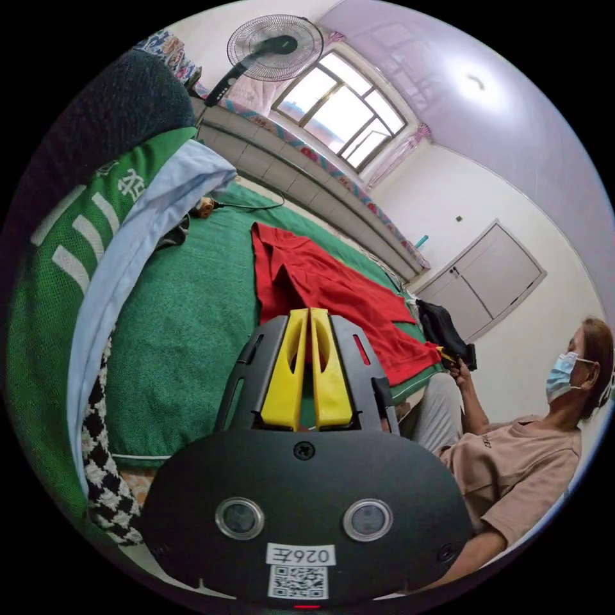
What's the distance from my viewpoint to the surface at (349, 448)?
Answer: Its depth is about 5 centimetres.
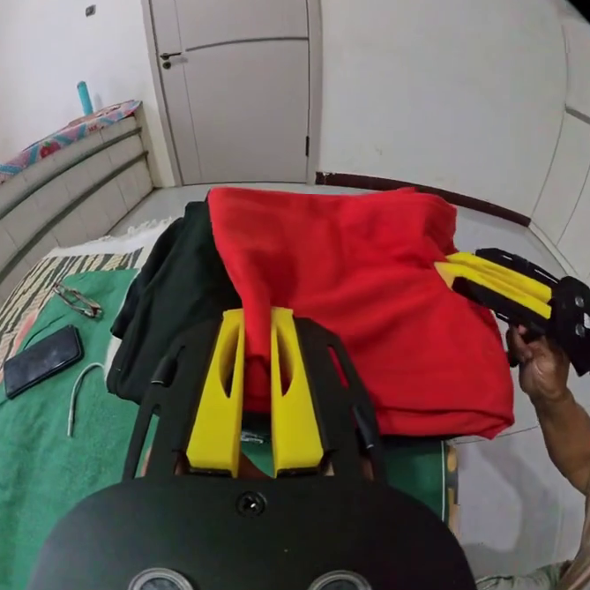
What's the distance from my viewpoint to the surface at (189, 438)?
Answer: Its depth is about 6 centimetres.
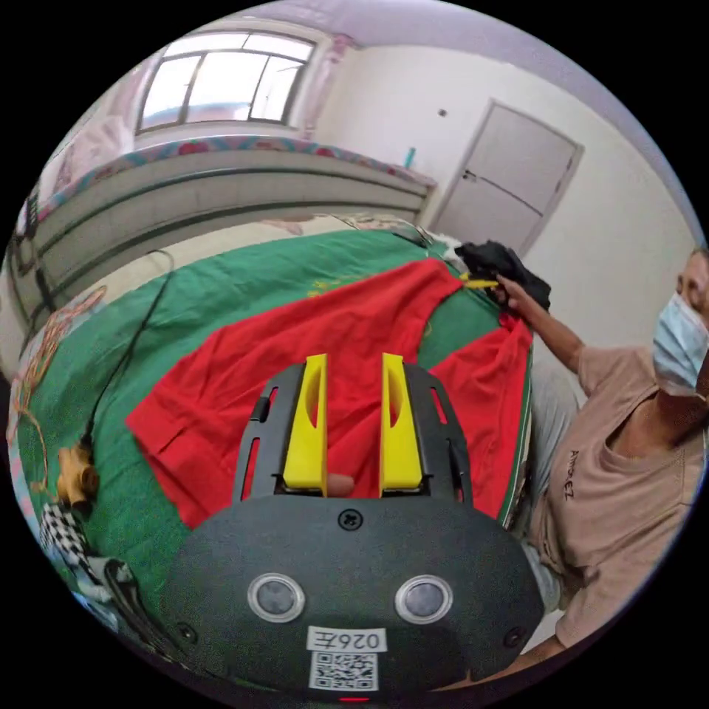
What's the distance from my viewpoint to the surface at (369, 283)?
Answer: Its depth is about 44 centimetres.
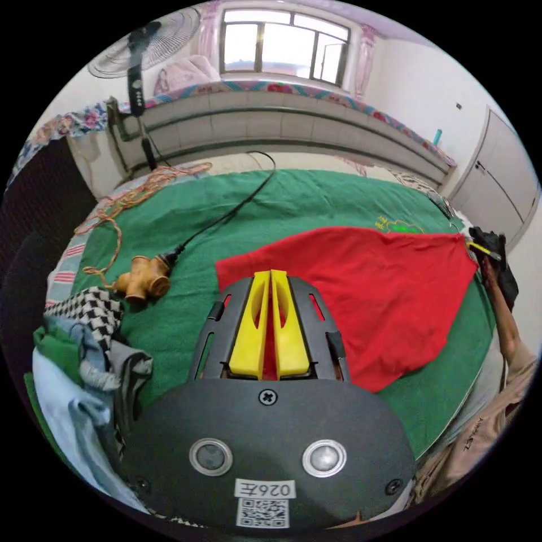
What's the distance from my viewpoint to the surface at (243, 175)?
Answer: Its depth is about 38 centimetres.
